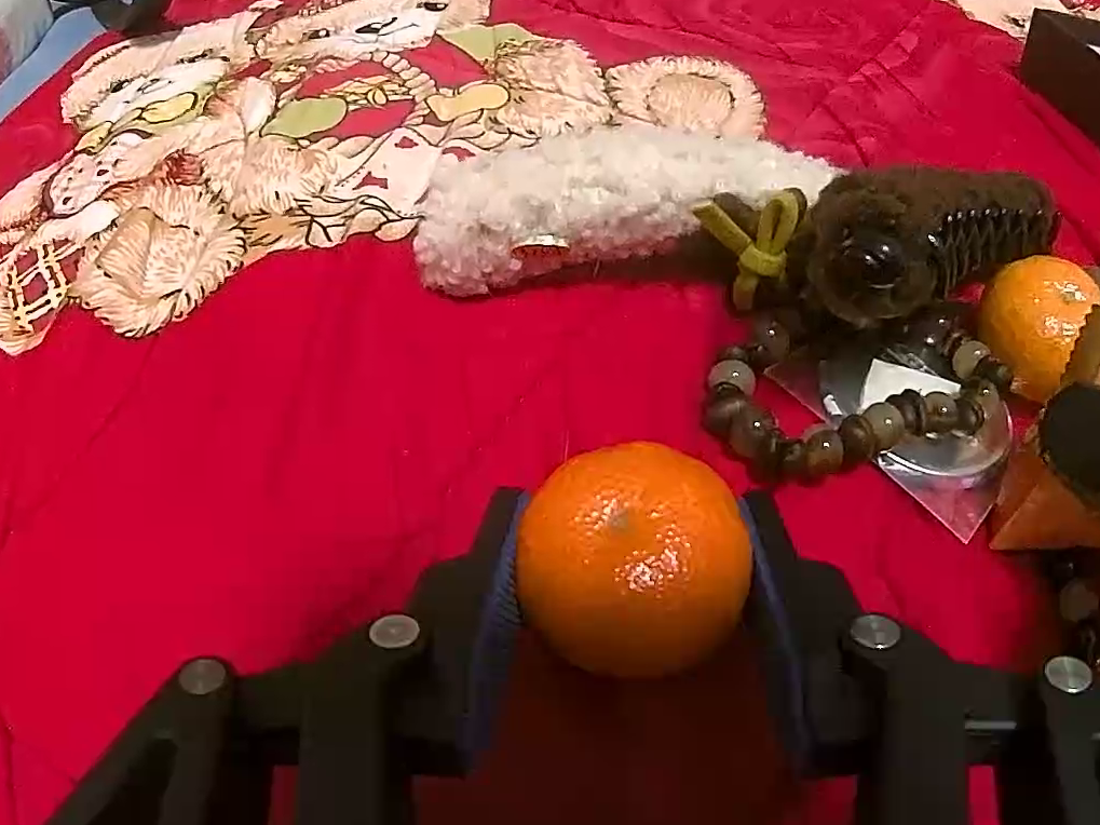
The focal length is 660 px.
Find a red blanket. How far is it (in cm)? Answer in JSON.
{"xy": [252, 436], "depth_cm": 13.1}
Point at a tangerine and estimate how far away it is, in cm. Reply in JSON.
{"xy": [635, 557], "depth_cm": 9.1}
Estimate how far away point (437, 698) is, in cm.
6.8
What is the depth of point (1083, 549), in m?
0.117
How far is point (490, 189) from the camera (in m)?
0.150
